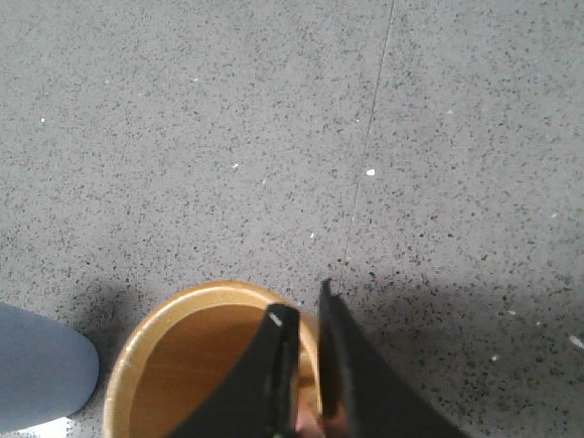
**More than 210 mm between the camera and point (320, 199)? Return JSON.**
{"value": true}

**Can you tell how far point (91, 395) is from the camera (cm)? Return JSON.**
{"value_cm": 33.5}

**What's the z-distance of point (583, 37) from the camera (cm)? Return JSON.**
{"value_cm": 30.0}

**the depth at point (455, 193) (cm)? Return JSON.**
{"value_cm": 29.5}

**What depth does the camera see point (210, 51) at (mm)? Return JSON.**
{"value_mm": 416}

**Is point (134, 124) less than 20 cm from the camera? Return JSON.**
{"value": false}

